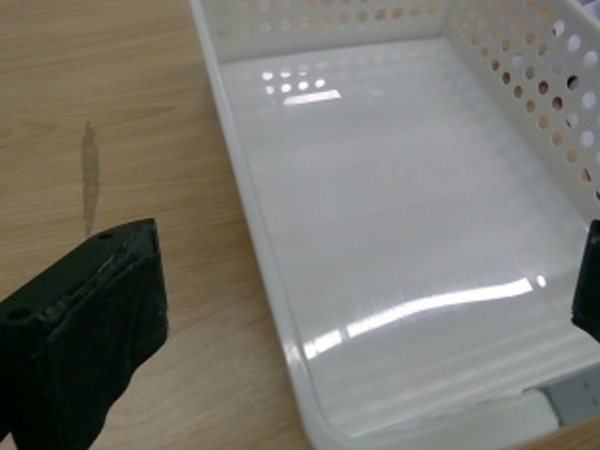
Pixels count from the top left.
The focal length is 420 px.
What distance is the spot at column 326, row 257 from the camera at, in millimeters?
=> 219 mm
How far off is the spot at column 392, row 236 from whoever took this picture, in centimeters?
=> 22.9 cm
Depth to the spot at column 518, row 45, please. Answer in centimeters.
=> 26.5 cm
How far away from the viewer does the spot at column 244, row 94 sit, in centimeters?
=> 28.8 cm
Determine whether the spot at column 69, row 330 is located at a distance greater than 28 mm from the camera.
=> yes
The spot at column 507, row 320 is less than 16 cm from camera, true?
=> no
